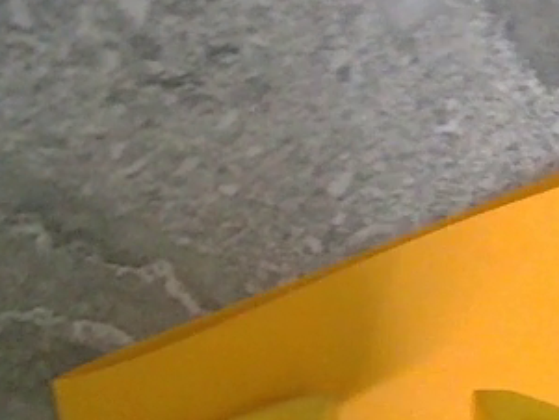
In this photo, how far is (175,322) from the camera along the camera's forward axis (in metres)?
0.082

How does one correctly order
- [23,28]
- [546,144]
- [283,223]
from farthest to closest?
[546,144]
[283,223]
[23,28]

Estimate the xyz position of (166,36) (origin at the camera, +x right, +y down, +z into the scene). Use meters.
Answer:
(-0.011, -0.017, 0.072)

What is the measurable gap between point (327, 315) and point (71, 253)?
0.033 m

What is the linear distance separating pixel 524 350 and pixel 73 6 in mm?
87

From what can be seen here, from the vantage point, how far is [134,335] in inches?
3.13

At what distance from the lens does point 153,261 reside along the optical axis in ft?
0.257

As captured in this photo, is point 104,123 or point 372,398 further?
point 372,398

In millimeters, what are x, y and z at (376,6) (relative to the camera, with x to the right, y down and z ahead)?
(12, -24, 86)

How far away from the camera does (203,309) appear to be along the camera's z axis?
0.274 ft

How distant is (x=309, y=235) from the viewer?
89 millimetres

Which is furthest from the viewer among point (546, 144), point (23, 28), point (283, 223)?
point (546, 144)

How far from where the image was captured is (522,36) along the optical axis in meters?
0.102

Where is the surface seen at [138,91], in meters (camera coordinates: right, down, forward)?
(-0.013, -0.011, 0.073)

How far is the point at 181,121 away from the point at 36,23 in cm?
1.7

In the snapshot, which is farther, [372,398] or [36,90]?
[372,398]

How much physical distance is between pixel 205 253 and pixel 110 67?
0.023 meters

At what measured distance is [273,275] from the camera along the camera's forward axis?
8.8 cm

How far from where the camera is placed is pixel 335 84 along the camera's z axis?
0.280 feet

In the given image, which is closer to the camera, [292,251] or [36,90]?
[36,90]

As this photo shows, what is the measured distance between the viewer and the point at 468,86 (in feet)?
0.322
